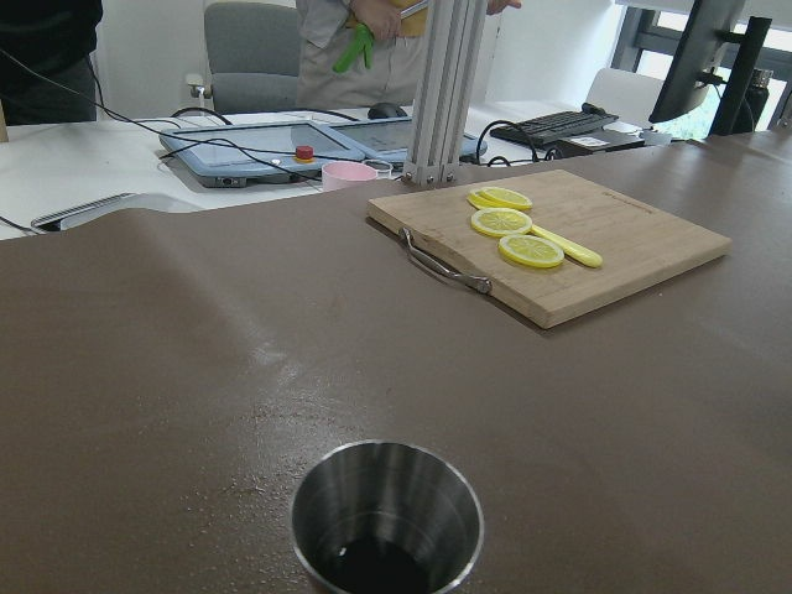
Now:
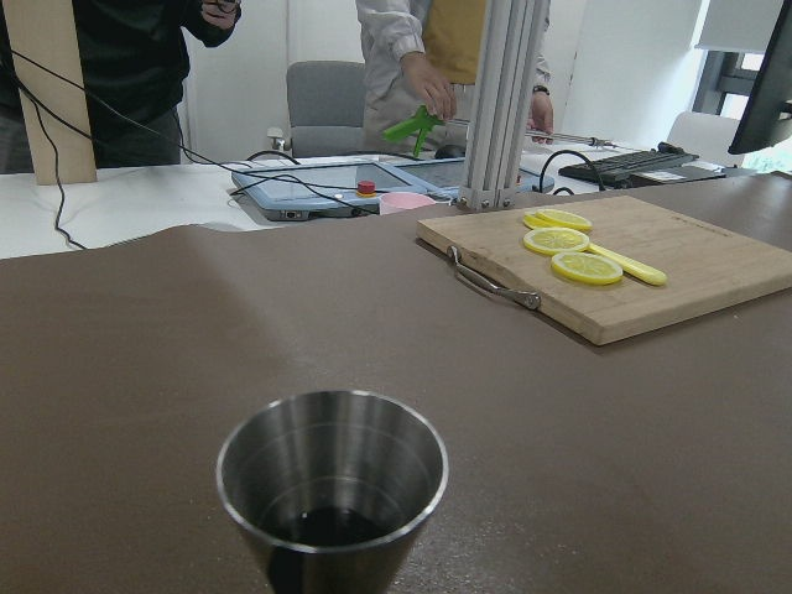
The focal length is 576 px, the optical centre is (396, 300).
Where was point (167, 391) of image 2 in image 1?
[145, 396]
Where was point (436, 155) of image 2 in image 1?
[370, 113]
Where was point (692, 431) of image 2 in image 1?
[629, 409]
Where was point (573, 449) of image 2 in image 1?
[531, 433]
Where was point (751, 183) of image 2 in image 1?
[670, 153]
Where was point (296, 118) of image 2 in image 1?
[216, 63]
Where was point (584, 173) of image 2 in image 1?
[514, 135]
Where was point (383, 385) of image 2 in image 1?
[354, 378]
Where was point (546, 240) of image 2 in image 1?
[492, 222]
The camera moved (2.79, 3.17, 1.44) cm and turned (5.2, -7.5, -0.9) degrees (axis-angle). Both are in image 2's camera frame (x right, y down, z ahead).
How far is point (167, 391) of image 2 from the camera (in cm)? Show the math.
Same point in image 1: (145, 396)
Lens distortion: small
With the camera's turn undone = (145, 396) rotated by (-5.2, 7.5, 0.9) degrees = (225, 442)
Parallax in x = 225 - 167 = 58 px
Pixels from centre = 225 - 396 = -171 px
Depth = (focal length * move right - pixels from centre * move ahead) / parallax = (576 * 2.79 - (-171) * 1.44) / 58 = (1607.04 - (-246.24)) / 58 = 1853.28 / 58 = 32.0 cm
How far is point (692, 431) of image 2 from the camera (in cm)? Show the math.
Same point in image 1: (629, 409)
Lens distortion: small
With the camera's turn undone = (629, 409) rotated by (-5.2, 7.5, 0.9) degrees = (727, 478)
Parallax in y = 478 - 431 = 47 px
Pixels from centre = 478 - 300 = 178 px
Depth = (focal length * move down - pixels from centre * move ahead) / parallax = (576 * 3.17 - 178 * 1.44) / 47 = (1825.92 - 256.32) / 47 = 1569.6 / 47 = 33.4 cm
